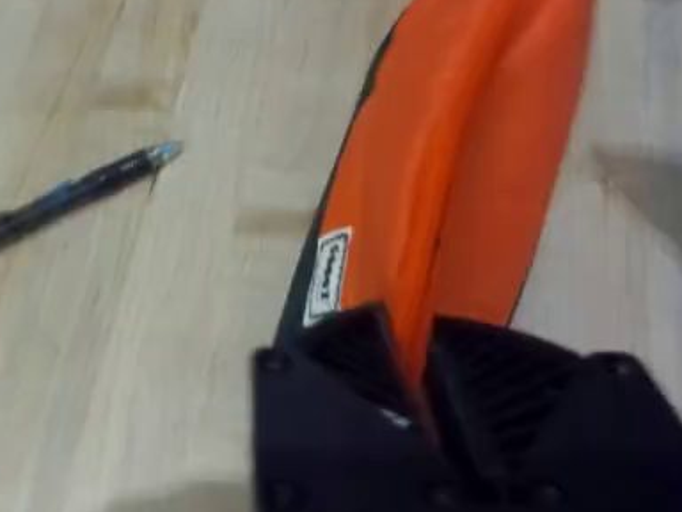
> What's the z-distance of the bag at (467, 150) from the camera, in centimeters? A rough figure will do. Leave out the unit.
23
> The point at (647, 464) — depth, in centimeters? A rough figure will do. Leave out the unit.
11
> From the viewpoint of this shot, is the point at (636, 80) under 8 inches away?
no
